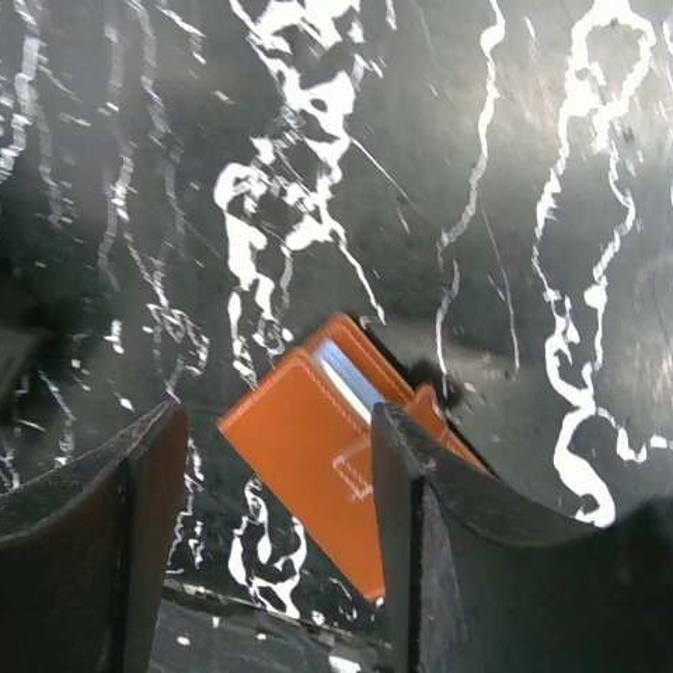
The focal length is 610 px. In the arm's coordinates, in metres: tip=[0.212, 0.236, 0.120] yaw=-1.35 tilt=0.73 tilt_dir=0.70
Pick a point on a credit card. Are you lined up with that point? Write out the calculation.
Credit card: pixel (349, 382)
Where the gripper would land if lowered straight down: (387, 325)
Error right in the image ≈ -0.006 m
Error up in the image ≈ -0.016 m
Image right, in the arm's axes = (cos(yaw), sin(yaw)) = (cos(-1.35), sin(-1.35)) = (0.219, -0.976)
Image up, in the arm's axes = (-sin(yaw), cos(yaw)) = (0.976, 0.219)
Move = error right × image right + error up × image up = -0.006 × (0.219, -0.976) + (-0.016) × (0.976, 0.219) = (-0.017, 0.002) m
Target = tip + move = (0.212, 0.236) + (-0.017, 0.002) = (0.195, 0.238) m
Distance to move = √((-0.017)² + 0.002²) = 0.017 m
Lined up (within 0.02 m)? 0.017 < 0.02, so yes
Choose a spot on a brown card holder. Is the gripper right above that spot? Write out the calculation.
Brown card holder: pixel (292, 426)
Where the gripper would land if lowered straight down: (387, 325)
Error right in the image ≈ -0.031 m
Error up in the image ≈ -0.039 m
Image right, in the arm's axes = (cos(yaw), sin(yaw)) = (cos(-1.35), sin(-1.35)) = (0.219, -0.976)
Image up, in the arm's axes = (-sin(yaw), cos(yaw)) = (0.976, 0.219)
Move = error right × image right + error up × image up = -0.031 × (0.219, -0.976) + (-0.039) × (0.976, 0.219) = (-0.045, 0.022) m
Target = tip + move = (0.212, 0.236) + (-0.045, 0.022) = (0.167, 0.258) m
Distance to move = √((-0.045)² + 0.022²) = 0.050 m
Lined up (within 0.02 m)? 0.050 ≥ 0.02, so no
